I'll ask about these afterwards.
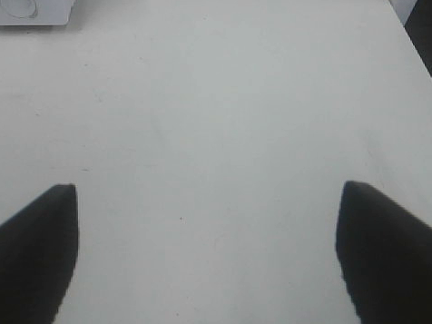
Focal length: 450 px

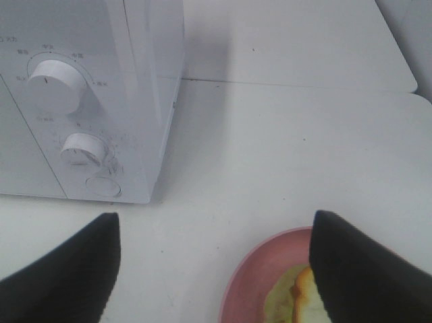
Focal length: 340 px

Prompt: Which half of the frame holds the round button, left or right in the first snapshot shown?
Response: Left.

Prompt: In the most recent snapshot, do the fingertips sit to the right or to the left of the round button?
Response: Right.

